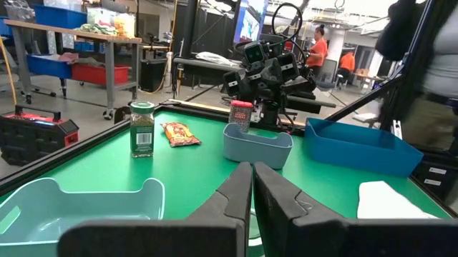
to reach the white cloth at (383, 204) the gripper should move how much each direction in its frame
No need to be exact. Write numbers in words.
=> Right twenty-six centimetres; down twenty-one centimetres; forward twenty-four centimetres.
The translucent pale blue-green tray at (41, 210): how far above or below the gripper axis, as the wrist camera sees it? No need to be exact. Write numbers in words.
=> Down thirteen centimetres.
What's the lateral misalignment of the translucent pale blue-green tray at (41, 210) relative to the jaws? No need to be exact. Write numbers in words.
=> Left twenty-four centimetres.
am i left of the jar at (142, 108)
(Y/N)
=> N.
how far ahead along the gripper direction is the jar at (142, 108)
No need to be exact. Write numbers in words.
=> Thirty-four centimetres.
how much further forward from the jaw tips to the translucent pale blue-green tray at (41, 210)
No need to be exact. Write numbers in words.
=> Thirteen centimetres.
